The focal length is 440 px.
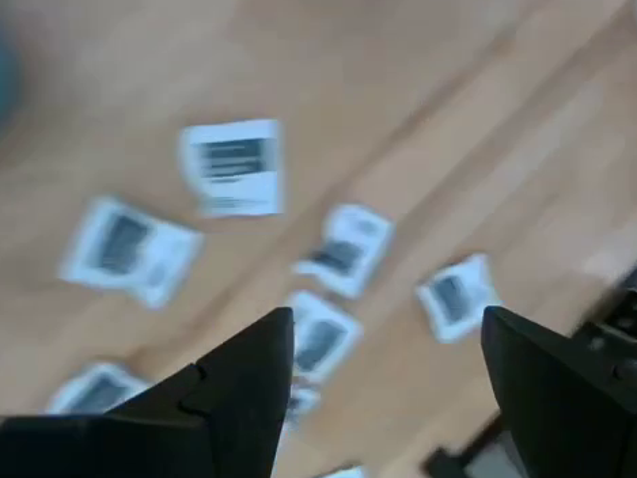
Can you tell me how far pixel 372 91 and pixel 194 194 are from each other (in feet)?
0.401

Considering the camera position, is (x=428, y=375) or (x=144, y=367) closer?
(x=144, y=367)

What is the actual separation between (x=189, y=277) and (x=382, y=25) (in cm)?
18.8

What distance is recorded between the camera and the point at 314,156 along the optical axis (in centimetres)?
26.4

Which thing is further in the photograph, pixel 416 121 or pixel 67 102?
pixel 416 121

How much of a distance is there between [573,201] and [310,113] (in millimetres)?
217

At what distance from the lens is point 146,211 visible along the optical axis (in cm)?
24.4

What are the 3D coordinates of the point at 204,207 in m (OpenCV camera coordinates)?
(-0.064, -0.018, 0.252)

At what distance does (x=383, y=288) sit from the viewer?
292mm

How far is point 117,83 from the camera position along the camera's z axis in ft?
0.757

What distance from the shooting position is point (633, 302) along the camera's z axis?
327mm

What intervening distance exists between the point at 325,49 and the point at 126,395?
22.9cm

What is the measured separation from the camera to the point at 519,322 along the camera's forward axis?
91 mm

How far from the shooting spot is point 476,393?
1.077 ft

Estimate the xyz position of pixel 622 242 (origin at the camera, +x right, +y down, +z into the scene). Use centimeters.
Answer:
(25.2, 0.3, 34.7)

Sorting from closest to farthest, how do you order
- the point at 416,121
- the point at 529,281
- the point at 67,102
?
1. the point at 67,102
2. the point at 416,121
3. the point at 529,281

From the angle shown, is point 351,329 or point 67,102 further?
point 351,329

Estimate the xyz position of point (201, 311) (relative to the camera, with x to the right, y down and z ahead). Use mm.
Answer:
(-68, 43, 261)

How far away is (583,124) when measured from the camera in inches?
12.46

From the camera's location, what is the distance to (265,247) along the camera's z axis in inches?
10.45

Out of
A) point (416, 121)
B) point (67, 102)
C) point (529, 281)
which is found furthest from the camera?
point (529, 281)

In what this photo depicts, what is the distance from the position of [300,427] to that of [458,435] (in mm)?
128

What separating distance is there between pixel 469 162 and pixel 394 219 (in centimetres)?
6.7
